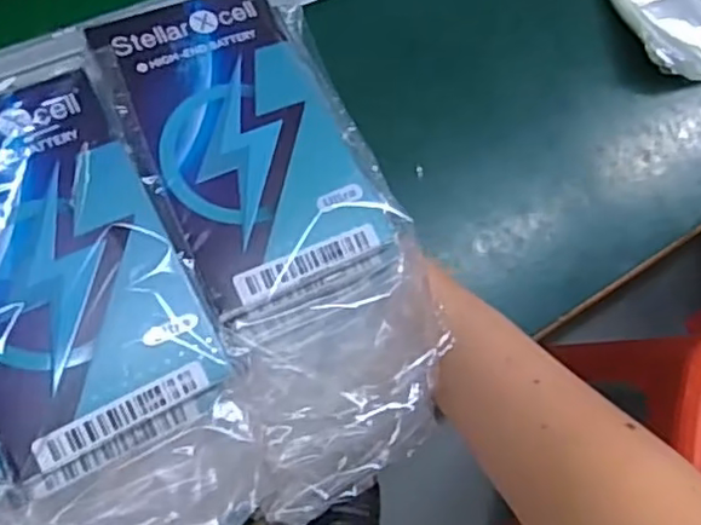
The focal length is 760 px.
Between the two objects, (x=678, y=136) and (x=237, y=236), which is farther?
(x=678, y=136)

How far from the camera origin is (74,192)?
290mm

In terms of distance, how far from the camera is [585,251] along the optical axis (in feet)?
1.811

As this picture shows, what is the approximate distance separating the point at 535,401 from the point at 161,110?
201 mm

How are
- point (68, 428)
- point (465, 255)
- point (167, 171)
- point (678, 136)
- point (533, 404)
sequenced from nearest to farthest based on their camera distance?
point (68, 428), point (167, 171), point (533, 404), point (465, 255), point (678, 136)

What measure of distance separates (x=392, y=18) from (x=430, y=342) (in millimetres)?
324

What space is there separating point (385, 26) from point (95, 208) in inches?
13.77

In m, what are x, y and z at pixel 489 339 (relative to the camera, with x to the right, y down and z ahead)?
(0.066, 0.036, 0.355)

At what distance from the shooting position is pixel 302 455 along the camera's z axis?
0.319 metres

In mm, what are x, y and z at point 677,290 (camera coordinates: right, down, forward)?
(629, 55, 1413)

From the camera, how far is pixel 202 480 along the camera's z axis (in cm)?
32.1

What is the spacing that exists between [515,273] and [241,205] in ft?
0.933

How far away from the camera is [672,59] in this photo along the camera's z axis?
1.918 feet

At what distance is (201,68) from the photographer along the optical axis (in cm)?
31.6

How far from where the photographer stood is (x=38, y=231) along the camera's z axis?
0.284m

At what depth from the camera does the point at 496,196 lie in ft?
1.791

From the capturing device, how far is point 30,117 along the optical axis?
0.291 metres

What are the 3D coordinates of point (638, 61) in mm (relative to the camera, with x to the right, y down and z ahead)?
(243, -170, 609)

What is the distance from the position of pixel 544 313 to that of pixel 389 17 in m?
0.256

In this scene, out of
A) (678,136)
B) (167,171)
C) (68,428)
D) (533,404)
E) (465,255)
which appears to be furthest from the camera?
(678,136)

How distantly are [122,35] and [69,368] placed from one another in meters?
0.135

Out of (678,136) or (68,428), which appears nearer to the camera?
(68,428)

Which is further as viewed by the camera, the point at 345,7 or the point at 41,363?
the point at 345,7
